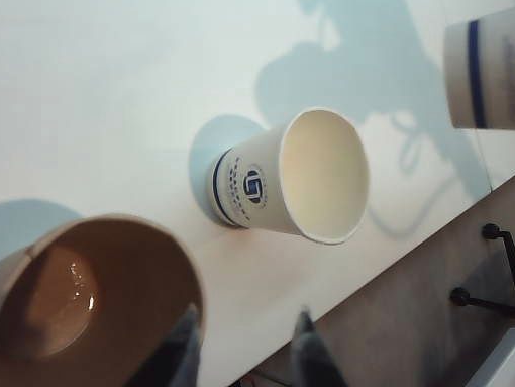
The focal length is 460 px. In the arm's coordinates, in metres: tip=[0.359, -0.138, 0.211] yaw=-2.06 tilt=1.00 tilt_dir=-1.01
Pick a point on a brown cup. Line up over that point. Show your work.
Brown cup: at (82, 300)
Spot straight below the gripper: (49, 304)
Gap right in the image: about 0.015 m
Gap up in the image: about 0.002 m
Image right, in the arm's axes = (cos(yaw), sin(yaw)) = (cos(-2.06), sin(-2.06)) = (-0.470, -0.883)
Image up, in the arm's axes = (-sin(yaw), cos(yaw)) = (0.883, -0.470)
Move = gap right * image right + gap up * image up = 0.015 * (-0.470, -0.883) + 0.002 * (0.883, -0.470) = (-0.005, -0.014) m
Goal = tip + move = (0.359, -0.138) + (-0.005, -0.014) = (0.354, -0.152) m
Distance to move = sqrt((-0.005)^2 + (-0.014)^2) = 0.015 m
Lined up before the move (within 0.02 m)? 0.015 < 0.02, so yes
